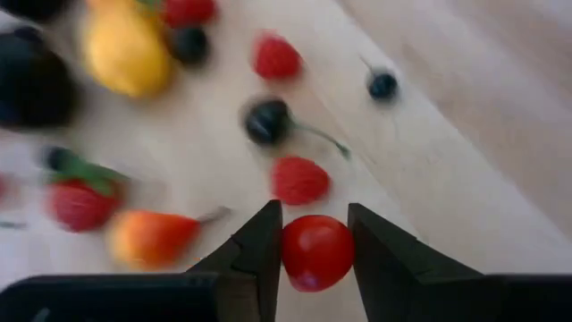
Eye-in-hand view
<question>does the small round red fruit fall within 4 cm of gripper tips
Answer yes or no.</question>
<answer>Yes</answer>
